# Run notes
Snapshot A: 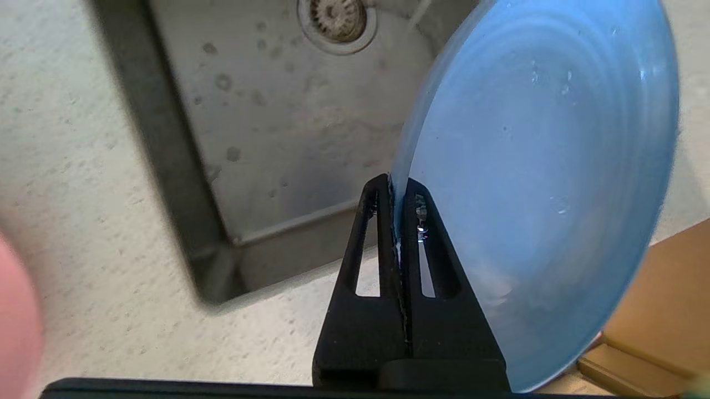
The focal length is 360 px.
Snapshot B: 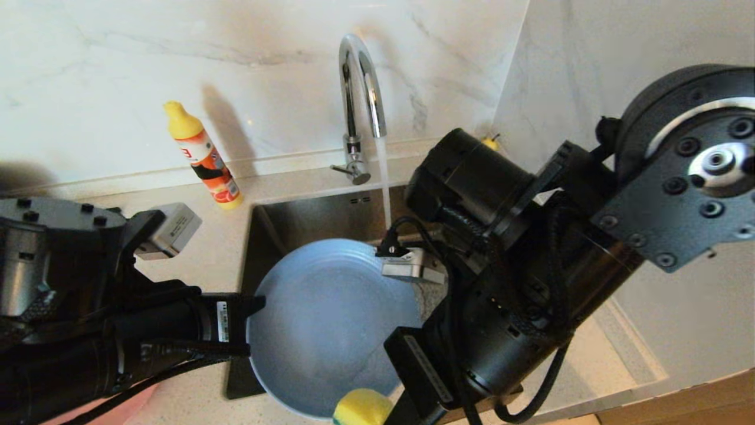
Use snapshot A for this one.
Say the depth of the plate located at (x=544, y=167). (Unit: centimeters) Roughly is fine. 20
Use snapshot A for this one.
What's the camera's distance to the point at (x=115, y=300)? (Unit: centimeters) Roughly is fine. 26
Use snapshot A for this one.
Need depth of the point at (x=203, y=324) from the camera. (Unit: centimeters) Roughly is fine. 27
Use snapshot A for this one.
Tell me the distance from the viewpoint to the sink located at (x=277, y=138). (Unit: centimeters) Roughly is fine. 49
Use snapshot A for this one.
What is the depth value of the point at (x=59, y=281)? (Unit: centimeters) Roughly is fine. 25
